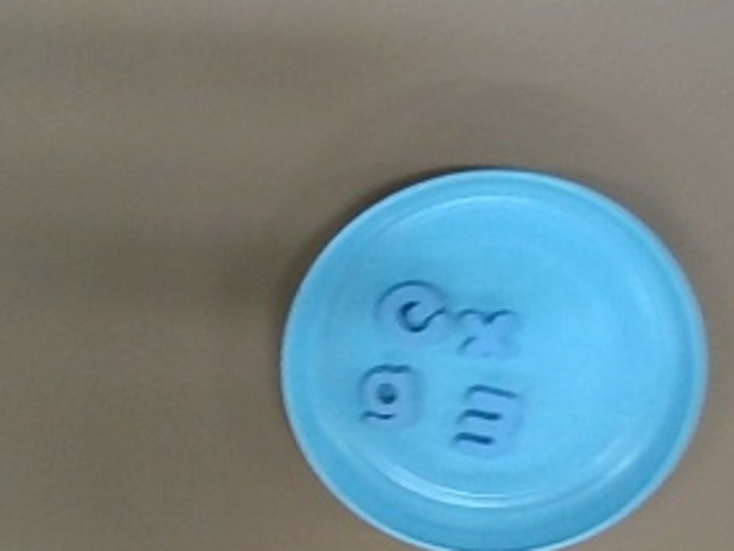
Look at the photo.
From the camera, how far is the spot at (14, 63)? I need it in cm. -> It's about 46.9 centimeters away.
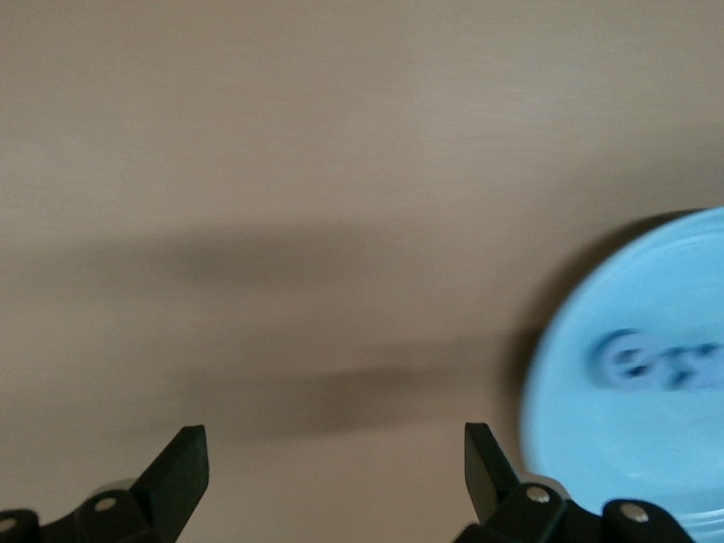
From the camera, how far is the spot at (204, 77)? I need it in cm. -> It's about 20.4 centimeters away.
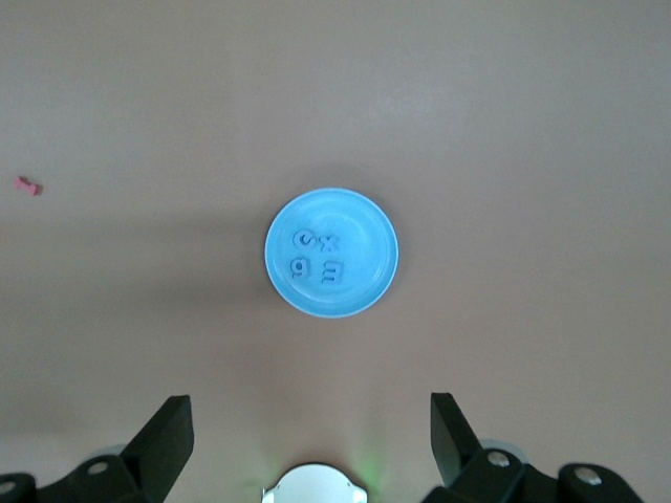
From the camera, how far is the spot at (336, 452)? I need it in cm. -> It's about 71.6 centimeters away.
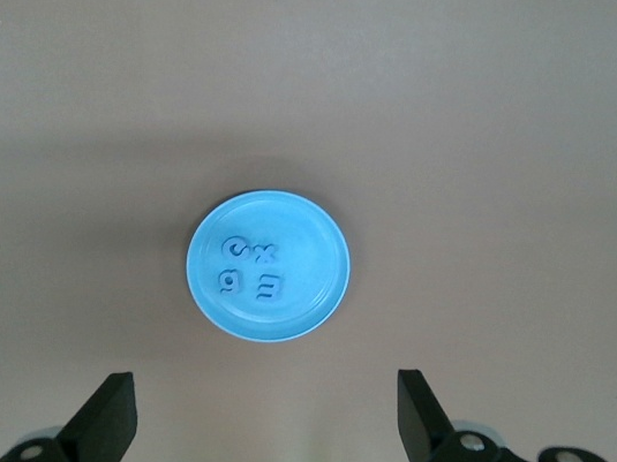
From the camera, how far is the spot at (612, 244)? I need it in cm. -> It's about 59.4 centimeters away.
